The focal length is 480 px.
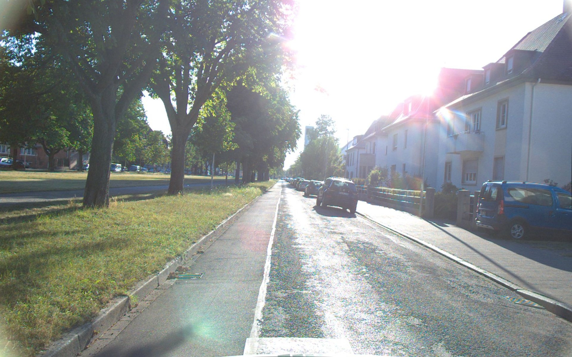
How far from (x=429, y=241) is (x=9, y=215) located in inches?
447

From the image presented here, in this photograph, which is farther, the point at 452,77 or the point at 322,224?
the point at 452,77

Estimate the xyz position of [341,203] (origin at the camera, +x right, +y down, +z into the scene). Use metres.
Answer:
(2.63, 1.38, 24.81)

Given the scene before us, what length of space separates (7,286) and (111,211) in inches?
311

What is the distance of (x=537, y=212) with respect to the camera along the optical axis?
15.2m

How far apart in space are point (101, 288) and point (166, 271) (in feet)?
6.17

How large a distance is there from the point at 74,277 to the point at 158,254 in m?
2.40

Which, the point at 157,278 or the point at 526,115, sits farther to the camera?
the point at 526,115

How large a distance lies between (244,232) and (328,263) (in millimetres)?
5204

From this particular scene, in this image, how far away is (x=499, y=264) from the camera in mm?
10926

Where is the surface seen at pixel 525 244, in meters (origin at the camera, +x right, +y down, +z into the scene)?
(6.97, 1.95, 14.31)

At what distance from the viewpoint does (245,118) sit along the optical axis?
1969 inches

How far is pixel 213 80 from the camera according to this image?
2210 centimetres

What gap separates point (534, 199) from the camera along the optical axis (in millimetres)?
16347

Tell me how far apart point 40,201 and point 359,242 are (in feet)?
33.8

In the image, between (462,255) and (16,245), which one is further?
(462,255)

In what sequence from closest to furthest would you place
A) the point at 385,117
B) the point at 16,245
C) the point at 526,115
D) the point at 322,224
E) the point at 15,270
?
the point at 15,270, the point at 16,245, the point at 322,224, the point at 526,115, the point at 385,117

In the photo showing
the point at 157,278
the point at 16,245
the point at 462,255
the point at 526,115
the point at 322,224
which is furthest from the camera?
the point at 526,115

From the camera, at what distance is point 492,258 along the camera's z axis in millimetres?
11699

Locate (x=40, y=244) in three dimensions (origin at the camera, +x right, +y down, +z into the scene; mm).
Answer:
(-4161, 1099, 7995)

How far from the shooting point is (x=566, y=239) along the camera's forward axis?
1607 centimetres

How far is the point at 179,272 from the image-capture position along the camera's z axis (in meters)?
8.29

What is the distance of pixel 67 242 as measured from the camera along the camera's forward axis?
8603 mm
